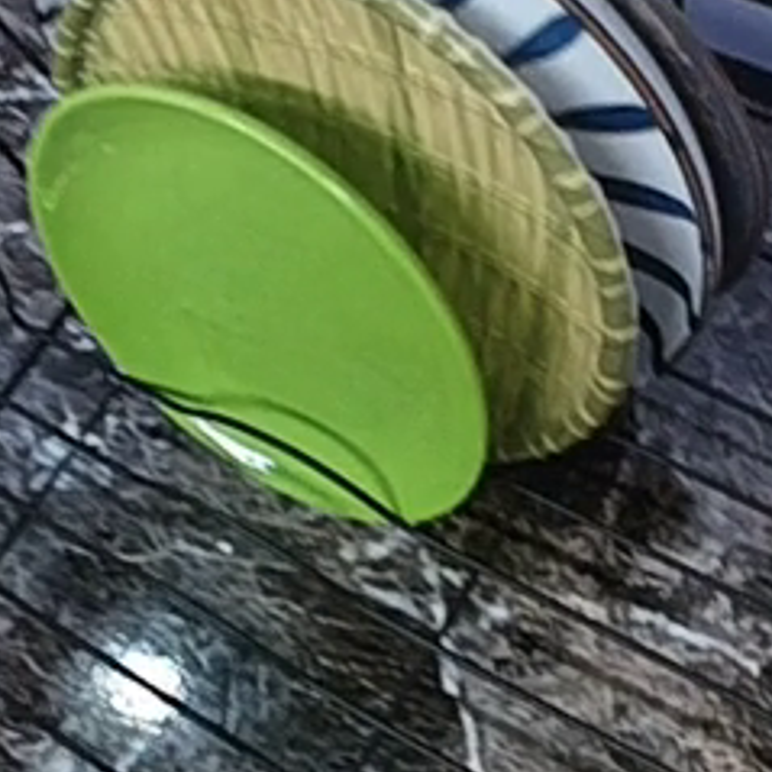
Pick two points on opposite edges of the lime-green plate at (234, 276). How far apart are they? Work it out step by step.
Real size ≈ 14.5 cm
Opposite edges: (53, 112), (468, 492)
Apparent size = √((468 - 53)² + (492 - 112)²) = 563 px
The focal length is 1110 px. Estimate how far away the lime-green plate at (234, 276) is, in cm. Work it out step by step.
Distance = focal length × real size / apparent size = 1110 × 14.5 / 563 = 28.6 cm
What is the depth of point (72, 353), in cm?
38.4
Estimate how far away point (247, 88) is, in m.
0.27
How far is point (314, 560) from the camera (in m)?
0.34
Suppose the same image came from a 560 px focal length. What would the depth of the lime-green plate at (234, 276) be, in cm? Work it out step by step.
Distance = focal length × real size / apparent size = 560 × 14.5 / 563 = 14.4 cm
